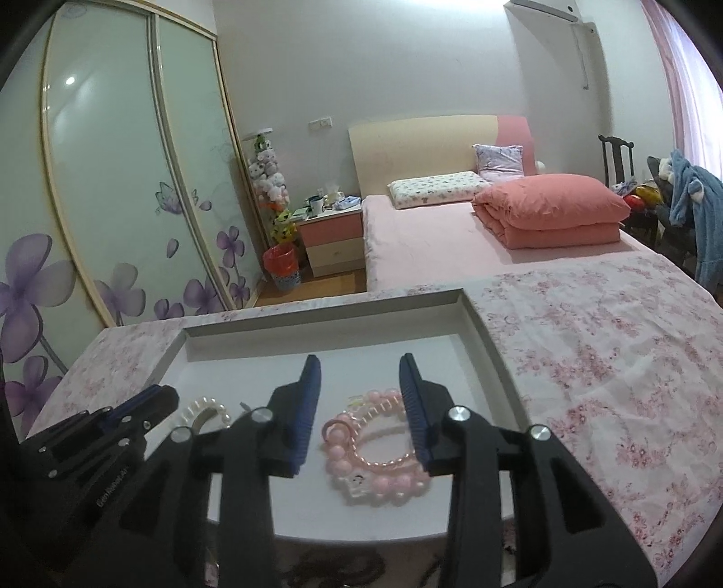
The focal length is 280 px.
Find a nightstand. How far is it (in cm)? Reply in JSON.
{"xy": [332, 237], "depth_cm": 192.6}
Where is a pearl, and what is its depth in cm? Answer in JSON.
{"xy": [337, 452], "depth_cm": 16.3}
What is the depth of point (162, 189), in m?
1.082
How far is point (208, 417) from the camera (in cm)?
20.9
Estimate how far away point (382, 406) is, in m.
0.192
